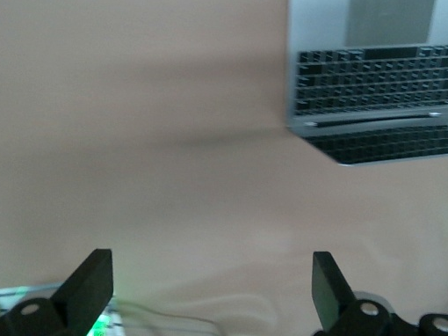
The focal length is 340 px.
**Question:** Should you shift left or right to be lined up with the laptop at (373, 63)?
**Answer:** Looks like right.

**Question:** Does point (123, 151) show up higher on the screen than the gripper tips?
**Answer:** Yes.

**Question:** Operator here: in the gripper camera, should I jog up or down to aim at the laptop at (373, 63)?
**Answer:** It's up.

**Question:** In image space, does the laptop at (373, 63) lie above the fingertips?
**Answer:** Yes.

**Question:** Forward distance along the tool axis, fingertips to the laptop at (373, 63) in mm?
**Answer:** About 366 mm.

